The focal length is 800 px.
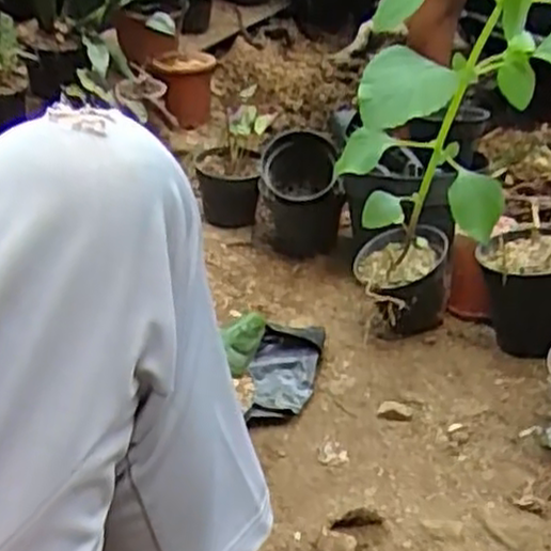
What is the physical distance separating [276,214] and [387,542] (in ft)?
2.17

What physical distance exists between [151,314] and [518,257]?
2.391ft

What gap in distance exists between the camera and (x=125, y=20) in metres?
1.61

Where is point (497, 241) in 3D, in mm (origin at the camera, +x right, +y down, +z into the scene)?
(285, -39, 1036)

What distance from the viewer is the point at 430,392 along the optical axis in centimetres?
95.9

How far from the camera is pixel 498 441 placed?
2.876 feet

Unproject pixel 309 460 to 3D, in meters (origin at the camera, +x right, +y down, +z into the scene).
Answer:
(0.039, 0.214, 0.893)

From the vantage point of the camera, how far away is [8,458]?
1.164 feet

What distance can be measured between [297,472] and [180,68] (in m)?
0.89

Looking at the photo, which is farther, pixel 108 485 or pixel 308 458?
pixel 308 458

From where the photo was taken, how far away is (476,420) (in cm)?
91.3

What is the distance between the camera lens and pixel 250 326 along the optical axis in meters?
0.90

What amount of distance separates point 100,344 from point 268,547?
0.50 metres

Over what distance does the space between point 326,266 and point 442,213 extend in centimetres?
21.3

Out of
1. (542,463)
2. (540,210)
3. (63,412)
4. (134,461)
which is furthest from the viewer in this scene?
(540,210)

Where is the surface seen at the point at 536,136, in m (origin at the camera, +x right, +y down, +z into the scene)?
(0.436, -0.224, 1.373)

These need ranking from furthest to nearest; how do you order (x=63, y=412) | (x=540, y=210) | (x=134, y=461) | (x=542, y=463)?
(x=540, y=210) → (x=542, y=463) → (x=134, y=461) → (x=63, y=412)

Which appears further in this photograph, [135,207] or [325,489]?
[325,489]

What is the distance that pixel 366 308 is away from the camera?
1.13 m

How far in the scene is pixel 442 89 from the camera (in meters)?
0.75

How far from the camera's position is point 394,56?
0.77 m

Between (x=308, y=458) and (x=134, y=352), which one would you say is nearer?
(x=134, y=352)

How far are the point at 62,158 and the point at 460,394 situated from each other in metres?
0.70
